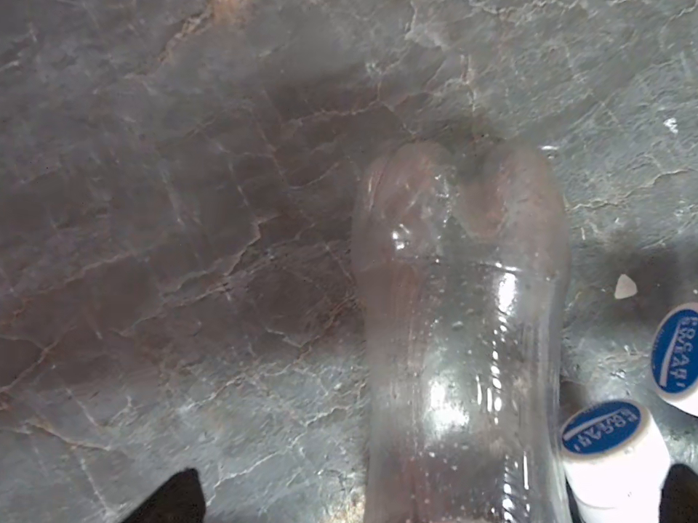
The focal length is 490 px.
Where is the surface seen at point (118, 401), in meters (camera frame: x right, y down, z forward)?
(-0.073, 0.042, 0.181)

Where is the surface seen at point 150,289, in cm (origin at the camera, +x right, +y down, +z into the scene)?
(-6.4, 0.8, 17.8)

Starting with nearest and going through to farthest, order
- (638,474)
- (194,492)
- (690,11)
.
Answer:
1. (194,492)
2. (638,474)
3. (690,11)

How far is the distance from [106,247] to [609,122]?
179 mm

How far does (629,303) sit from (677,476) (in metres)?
0.10

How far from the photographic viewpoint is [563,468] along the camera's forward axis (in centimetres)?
13.6

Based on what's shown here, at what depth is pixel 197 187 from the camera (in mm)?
174

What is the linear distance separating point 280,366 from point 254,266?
0.03 metres

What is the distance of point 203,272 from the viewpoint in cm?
17.6

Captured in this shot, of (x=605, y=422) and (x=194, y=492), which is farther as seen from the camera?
(x=605, y=422)

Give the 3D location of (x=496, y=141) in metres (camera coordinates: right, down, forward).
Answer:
(0.053, -0.040, 0.167)

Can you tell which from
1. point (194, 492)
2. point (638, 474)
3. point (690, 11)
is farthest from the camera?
point (690, 11)

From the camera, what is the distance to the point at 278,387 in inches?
6.99

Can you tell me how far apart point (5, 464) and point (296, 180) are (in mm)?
125

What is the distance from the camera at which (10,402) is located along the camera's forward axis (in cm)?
18.3

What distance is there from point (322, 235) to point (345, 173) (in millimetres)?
21

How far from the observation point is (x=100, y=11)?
6.78 inches

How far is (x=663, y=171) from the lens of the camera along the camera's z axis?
16.4 cm

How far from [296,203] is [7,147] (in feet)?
0.30

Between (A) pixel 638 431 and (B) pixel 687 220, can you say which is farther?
(B) pixel 687 220

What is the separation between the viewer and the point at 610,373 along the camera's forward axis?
17.0 centimetres

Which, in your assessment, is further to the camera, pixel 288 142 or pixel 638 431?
pixel 288 142

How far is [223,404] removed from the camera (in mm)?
179
